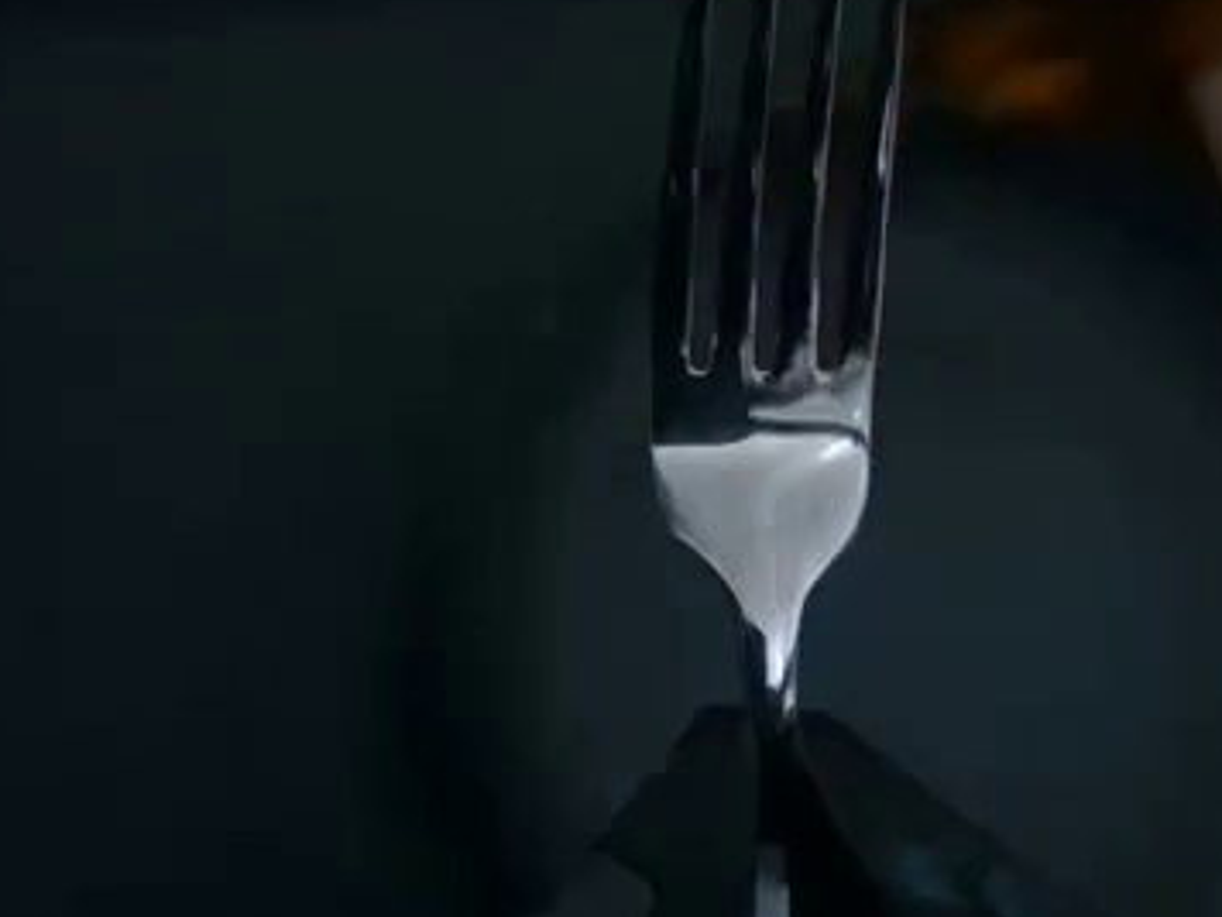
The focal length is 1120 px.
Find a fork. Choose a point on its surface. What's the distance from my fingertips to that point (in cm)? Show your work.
Where the fingertips would meet: pixel (776, 771), depth ≈ 11.0 cm
Fork: pixel (760, 410), depth ≈ 10.4 cm
Forward = object depth - fingertip depth = 10.4 - 11.0 = -0.6 cm
Right of the fingertips ≈ -0.2 cm
Down from the fingertips ≈ -3.5 cm
Total distance = √(forward² + right² + down²) = √((-0.6)² + (-0.2)² + (-3.5)²) = 3.6 cm
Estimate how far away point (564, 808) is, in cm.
22.4
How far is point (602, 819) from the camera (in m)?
0.227
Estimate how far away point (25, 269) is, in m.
0.200
